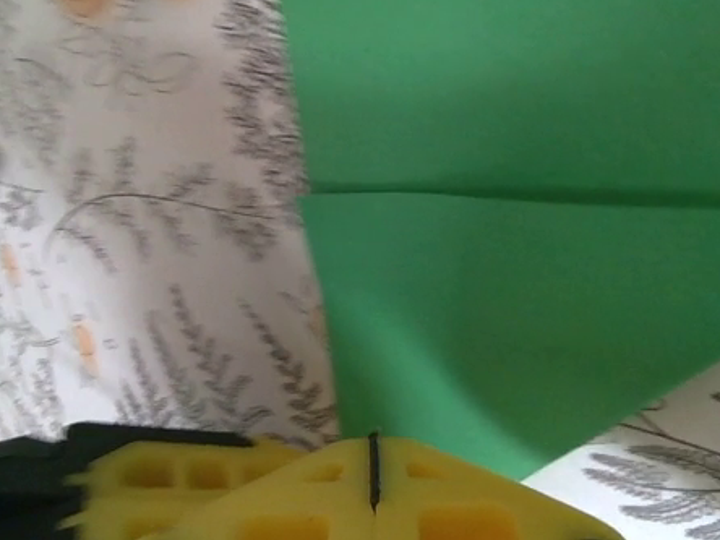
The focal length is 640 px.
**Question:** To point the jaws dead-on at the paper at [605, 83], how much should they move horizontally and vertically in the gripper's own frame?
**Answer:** 31 millimeters to the right, then 54 millimeters up

